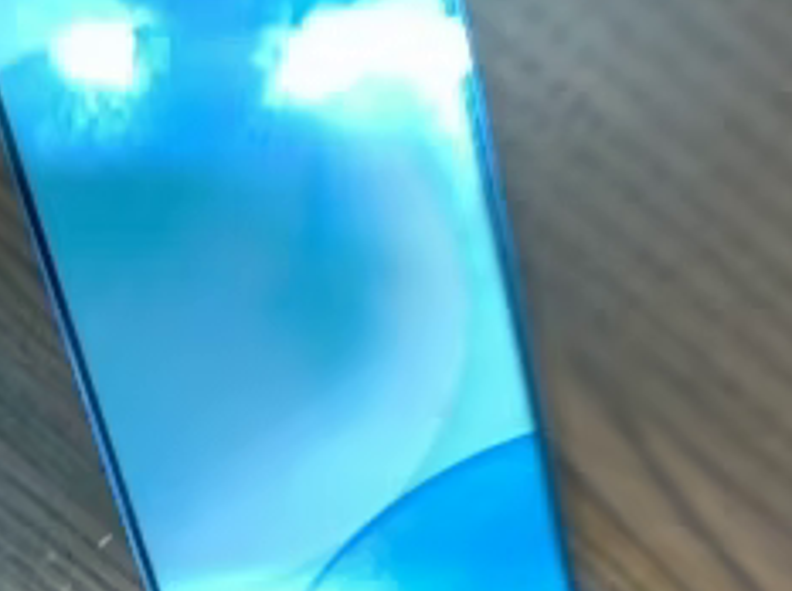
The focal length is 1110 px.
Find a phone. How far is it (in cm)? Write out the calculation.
Location: (226, 35)
Endpoints: (79, 379), (509, 266)
Apparent size = √((509 - 79)² + (379 - 266)²) = 445 px
True size ≈ 7.4 cm
Depth = focal length × true size / apparent size = 1110 × 7.4 / 445 = 18.5 cm
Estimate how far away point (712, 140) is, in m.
0.192
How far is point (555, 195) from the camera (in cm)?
19.2
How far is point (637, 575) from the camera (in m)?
0.212
